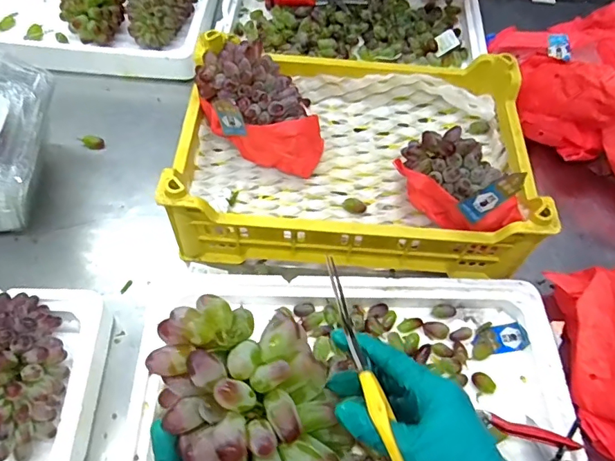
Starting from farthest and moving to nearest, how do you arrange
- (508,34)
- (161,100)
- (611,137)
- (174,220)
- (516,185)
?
(508,34) > (161,100) > (611,137) > (174,220) > (516,185)

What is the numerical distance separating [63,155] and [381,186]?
488 millimetres

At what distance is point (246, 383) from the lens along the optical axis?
27.7 centimetres

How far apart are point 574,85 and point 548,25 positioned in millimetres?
478

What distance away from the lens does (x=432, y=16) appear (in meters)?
0.99

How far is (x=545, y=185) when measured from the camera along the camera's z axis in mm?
779

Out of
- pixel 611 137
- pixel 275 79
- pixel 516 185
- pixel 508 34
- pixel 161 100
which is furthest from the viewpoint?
pixel 508 34

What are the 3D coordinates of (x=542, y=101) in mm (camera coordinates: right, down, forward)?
(371, -204, 746)

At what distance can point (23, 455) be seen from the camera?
0.47 meters

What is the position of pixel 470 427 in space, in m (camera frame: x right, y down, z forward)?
(0.093, 0.112, 0.264)

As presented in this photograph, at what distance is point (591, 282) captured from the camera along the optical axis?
0.56 metres

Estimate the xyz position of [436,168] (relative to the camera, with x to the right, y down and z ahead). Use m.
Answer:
(0.162, -0.077, 0.589)

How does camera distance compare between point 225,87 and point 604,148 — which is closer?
point 225,87

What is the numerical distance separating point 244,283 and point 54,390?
0.23 metres

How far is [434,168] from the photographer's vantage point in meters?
0.59

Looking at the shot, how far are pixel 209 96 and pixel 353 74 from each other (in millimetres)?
235

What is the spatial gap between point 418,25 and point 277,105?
1.526ft

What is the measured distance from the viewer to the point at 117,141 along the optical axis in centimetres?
76.1

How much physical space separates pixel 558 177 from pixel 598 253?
0.461 ft

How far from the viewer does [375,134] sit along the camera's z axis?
0.74m

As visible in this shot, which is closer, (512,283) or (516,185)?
(516,185)

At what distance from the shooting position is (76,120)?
2.552 feet

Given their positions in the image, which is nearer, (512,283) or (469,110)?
(512,283)
